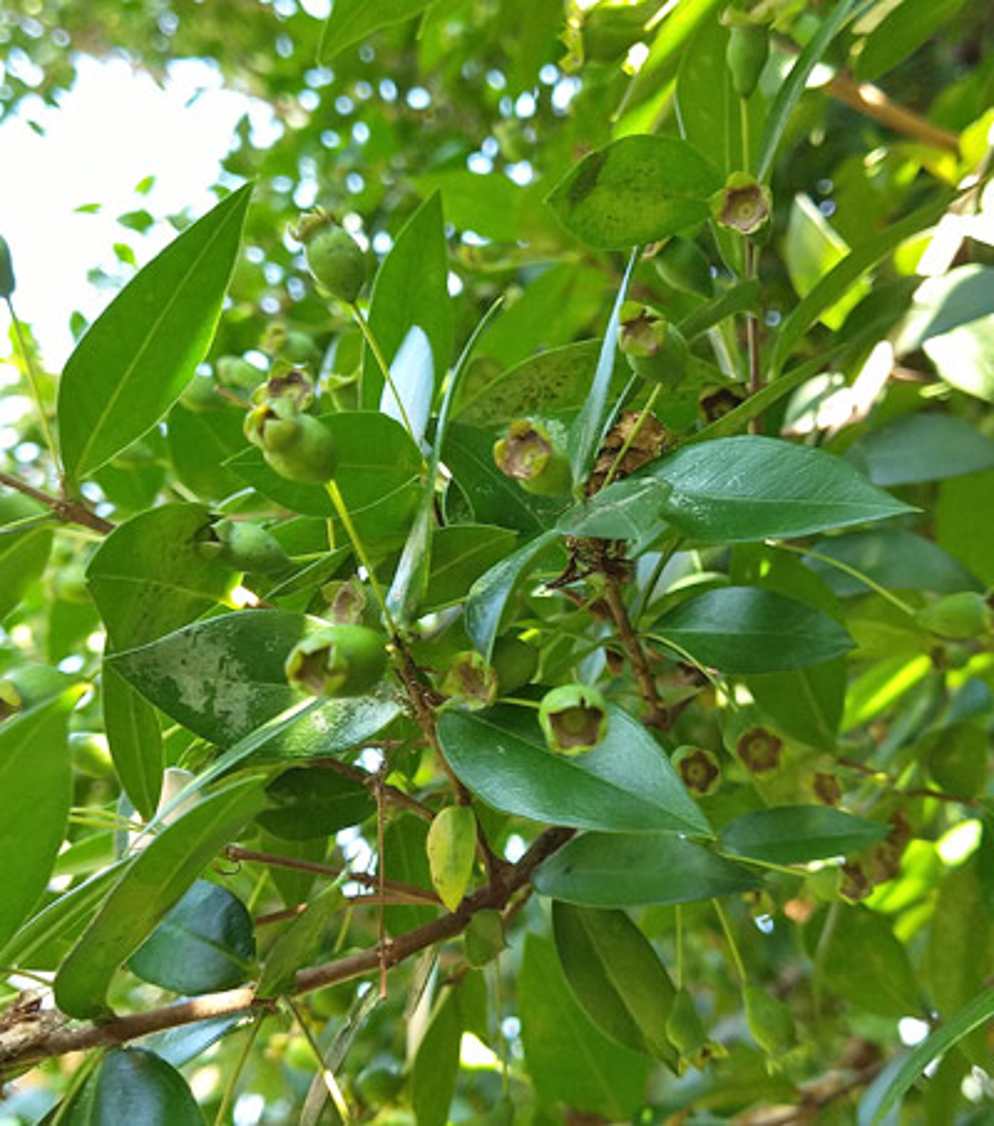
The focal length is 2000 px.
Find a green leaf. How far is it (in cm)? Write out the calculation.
Position in the image: (147, 341)
Opposite edges: (65, 468), (249, 187)
Size in pixels = √((249 - 65)² + (468 - 187)²) = 336 px
Actual size ≈ 3.4 cm
Distance = focal length · actual size / size in pixels = 2000 · 3.4 / 336 = 20.2 cm
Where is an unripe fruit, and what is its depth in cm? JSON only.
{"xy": [339, 662], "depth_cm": 16.1}
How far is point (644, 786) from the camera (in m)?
0.166
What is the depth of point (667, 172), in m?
0.203
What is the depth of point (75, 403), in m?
0.205
